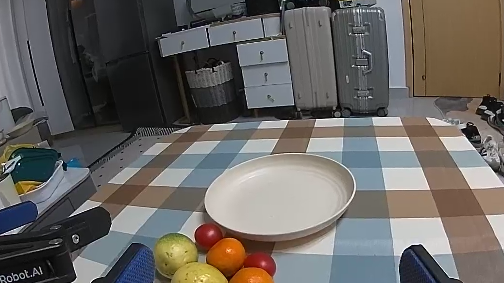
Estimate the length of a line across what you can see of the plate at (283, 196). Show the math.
Actual size ≈ 19.4 cm
Edge pixels: (205, 196), (353, 196)
Apparent size = 353 - 205 = 148 px
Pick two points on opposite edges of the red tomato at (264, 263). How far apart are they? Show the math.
Actual size ≈ 3.0 cm
Edge pixels: (246, 257), (276, 267)
Apparent size = sqrt((276 - 246)^2 + (267 - 257)^2) = 32 px
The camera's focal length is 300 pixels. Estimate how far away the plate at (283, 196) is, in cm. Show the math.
Distance = focal length * actual size / apparent size = 300 * 19.4 / 148 = 39.3 cm
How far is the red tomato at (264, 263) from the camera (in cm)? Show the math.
Distance = focal length * actual size / apparent size = 300 * 3.0 / 32 = 28.1 cm
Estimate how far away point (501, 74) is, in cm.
194.2
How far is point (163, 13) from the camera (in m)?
2.147
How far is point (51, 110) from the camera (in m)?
2.635
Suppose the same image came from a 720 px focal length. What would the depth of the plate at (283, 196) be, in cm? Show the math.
Distance = focal length * actual size / apparent size = 720 * 19.4 / 148 = 94.4 cm
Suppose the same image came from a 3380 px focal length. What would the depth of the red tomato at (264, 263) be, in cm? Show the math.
Distance = focal length * actual size / apparent size = 3380 * 3.0 / 32 = 316.9 cm
